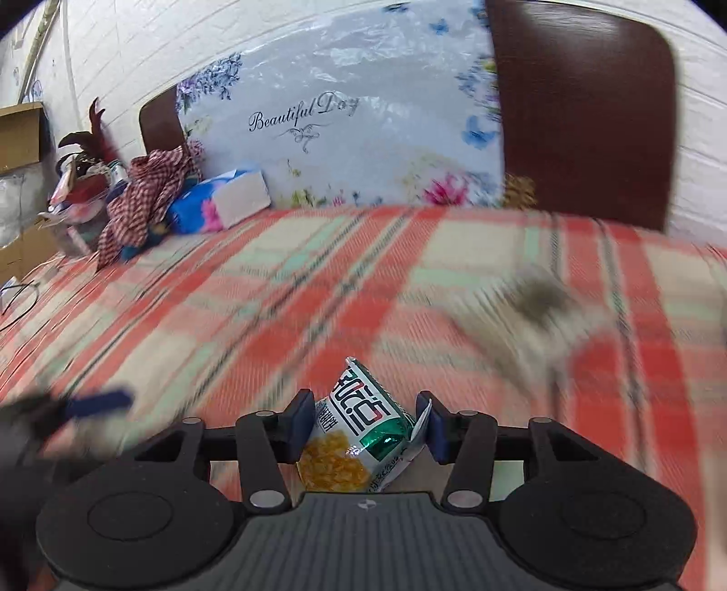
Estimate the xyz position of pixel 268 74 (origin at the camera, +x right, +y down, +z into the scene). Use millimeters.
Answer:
(-130, -316, 339)

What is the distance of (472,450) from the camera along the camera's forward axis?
0.248 feet

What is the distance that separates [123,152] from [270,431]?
832 mm

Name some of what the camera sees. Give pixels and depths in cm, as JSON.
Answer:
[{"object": "plaid bedspread", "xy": [282, 309], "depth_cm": 24.5}]

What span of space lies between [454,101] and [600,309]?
0.825 ft

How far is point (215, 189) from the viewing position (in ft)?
1.263

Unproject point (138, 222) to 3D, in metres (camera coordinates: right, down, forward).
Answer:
(-0.330, -0.139, 0.387)

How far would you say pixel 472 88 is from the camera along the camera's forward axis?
0.274 metres

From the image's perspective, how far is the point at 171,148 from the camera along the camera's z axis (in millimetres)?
473

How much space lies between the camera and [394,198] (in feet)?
1.286

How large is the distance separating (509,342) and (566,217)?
215 mm

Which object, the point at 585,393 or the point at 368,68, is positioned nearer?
the point at 585,393

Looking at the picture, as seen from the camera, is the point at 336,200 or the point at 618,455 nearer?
the point at 618,455

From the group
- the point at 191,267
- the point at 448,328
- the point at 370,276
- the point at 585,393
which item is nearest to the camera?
the point at 585,393

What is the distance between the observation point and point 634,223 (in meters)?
0.275

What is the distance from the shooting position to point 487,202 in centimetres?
34.7

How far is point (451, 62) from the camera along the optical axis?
263 mm

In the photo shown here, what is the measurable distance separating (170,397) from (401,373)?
15.0 cm
